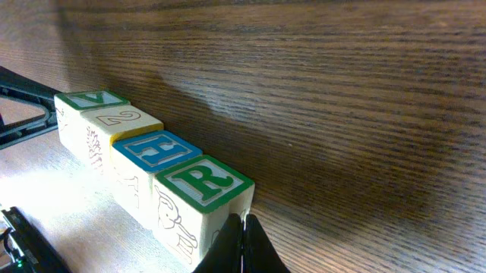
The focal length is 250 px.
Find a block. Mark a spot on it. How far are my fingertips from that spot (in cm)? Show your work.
Where the fingertips would meet: pixel (240, 225), depth ~ 9.5 cm
Block: pixel (203, 192), depth ~ 9.1 cm
Forward = object depth - fingertip depth = 9.1 - 9.5 = -0.4 cm
Right of the fingertips ~ -1.4 cm
Down from the fingertips ~ -1.4 cm
Distance = sqrt(forward**2 + right**2 + down**2) = sqrt((-0.4)**2 + (-1.4)**2 + (-1.4)**2) = 2.0 cm
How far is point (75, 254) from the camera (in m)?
0.310
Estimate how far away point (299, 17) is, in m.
0.079
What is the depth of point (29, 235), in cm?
42.6
